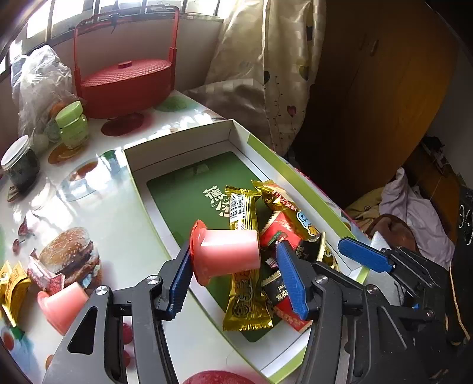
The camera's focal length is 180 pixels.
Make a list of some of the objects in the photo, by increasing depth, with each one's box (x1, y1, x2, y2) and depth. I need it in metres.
gold snack wrapper: [223, 186, 273, 331], 0.113 m
red candy packet: [273, 297, 312, 333], 0.118 m
gold snack wrapper: [252, 180, 339, 270], 0.174 m
green cardboard box: [125, 120, 368, 383], 0.195 m
red woven basket: [74, 6, 179, 118], 0.228 m

